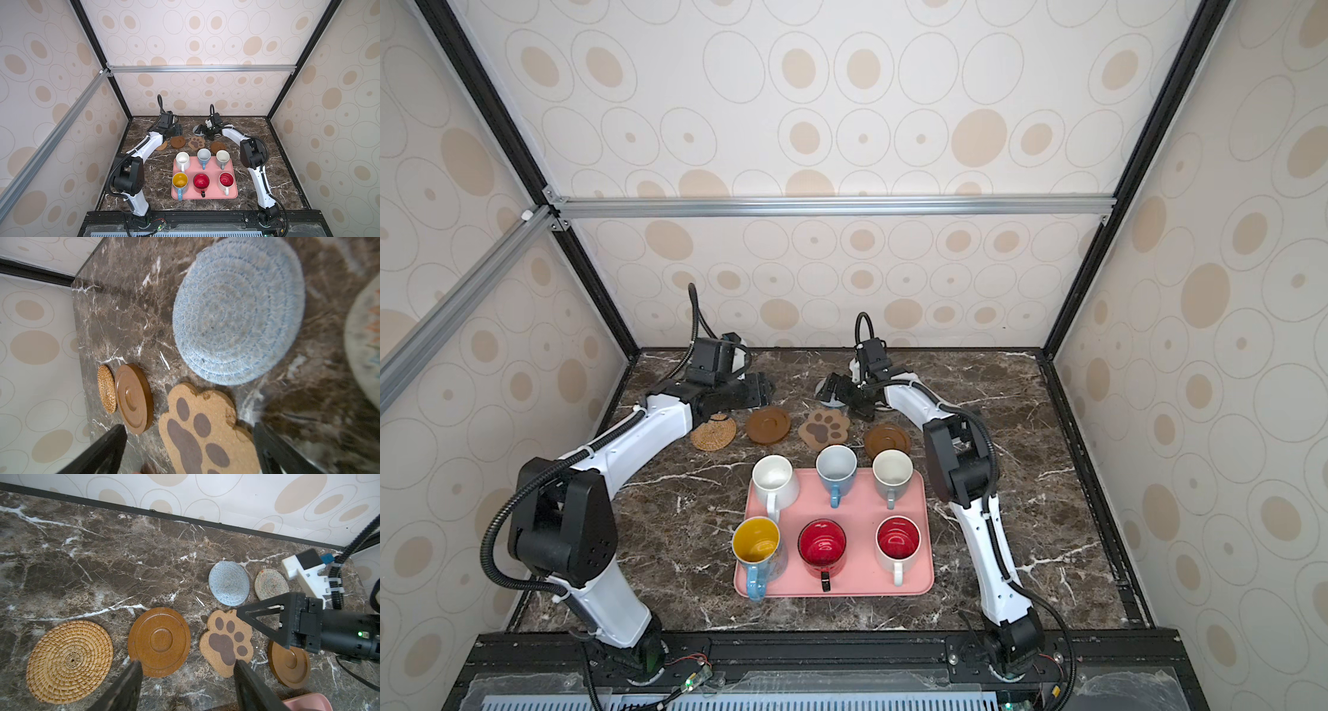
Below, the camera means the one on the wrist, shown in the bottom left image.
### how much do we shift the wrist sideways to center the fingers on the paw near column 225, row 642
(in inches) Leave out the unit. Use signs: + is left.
-3.0

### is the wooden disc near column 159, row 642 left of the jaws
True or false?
True.

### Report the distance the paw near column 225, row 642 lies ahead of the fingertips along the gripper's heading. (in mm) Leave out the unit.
137

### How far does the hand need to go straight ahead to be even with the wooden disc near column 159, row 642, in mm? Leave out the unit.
114

